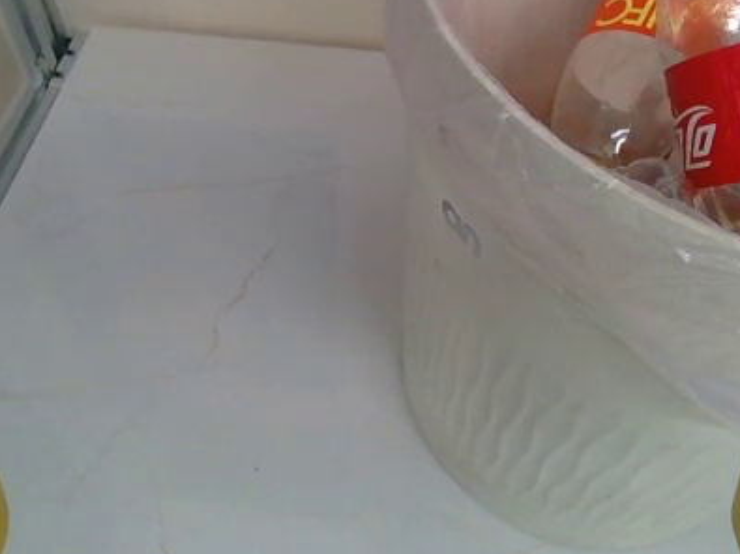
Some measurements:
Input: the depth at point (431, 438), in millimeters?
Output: 428
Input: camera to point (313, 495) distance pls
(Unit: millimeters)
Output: 428
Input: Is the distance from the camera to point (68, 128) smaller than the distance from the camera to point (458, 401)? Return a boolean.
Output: false
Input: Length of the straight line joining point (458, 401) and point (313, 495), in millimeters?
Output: 127
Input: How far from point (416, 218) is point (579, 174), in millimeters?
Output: 129
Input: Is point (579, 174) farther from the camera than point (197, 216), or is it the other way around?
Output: point (197, 216)
